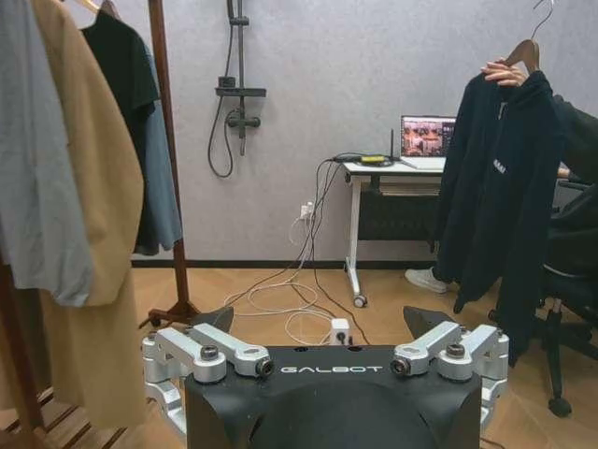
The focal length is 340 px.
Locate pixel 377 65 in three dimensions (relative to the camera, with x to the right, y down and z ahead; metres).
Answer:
(0.471, -0.859, 1.872)

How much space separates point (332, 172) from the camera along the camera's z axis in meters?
2.033

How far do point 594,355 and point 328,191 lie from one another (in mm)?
1419

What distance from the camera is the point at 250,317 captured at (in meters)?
1.683

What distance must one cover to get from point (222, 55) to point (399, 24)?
0.970 metres

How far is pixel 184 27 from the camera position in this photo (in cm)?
176.5

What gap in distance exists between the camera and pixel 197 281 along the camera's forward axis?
2034 millimetres

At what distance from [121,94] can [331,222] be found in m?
1.478

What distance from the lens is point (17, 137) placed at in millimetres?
666

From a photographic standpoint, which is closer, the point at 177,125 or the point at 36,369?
the point at 36,369

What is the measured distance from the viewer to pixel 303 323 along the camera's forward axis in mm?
1646

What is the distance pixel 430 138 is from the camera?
1828 mm

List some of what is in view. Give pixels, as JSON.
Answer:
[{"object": "hand-held garment", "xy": [491, 196]}]

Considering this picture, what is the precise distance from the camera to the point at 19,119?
0.658 m

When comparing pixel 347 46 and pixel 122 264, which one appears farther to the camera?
pixel 347 46

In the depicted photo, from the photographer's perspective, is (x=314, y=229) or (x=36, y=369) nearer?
(x=36, y=369)

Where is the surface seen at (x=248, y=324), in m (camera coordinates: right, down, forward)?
(-0.213, 0.500, 1.630)

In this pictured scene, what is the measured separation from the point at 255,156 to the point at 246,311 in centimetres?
88.6
